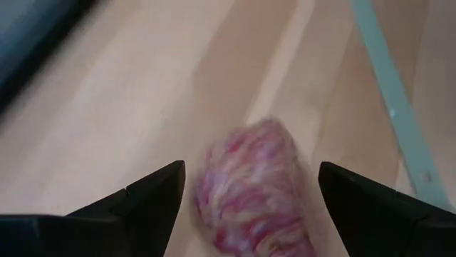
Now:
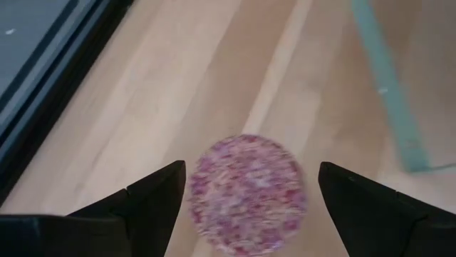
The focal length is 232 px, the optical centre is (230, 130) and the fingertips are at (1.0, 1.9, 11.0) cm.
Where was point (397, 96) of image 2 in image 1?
[407, 119]
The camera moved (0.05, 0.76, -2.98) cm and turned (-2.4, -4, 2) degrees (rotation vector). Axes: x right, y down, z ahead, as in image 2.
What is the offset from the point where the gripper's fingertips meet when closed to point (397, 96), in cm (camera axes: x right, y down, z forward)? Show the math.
In image 1: (407, 119)
Lens distortion: small
Corrected for the turn = (407, 119) rotated by (2.4, 4, -2) degrees = (434, 101)
Parallax in x = 434 - 397 = 37 px
Pixels from centre = 434 - 230 = 204 px
Depth = (focal length * move right - pixels from centre * move ahead) / parallax = (232 * 0.05 - 204 * (-2.98)) / 37 = (11.6 - (-607.92)) / 37 = 619.52 / 37 = 16.7 cm
Right of the camera ≈ 12.3 cm
Down from the camera ≈ -2.6 cm
From the fingertips = (right, down, depth) - fingertips = (12.3, -2.6, 16.7) - (1.0, 1.9, 11.0) = (11.3, -4.5, 5.7) cm
Is that point where the fingertips would close? no
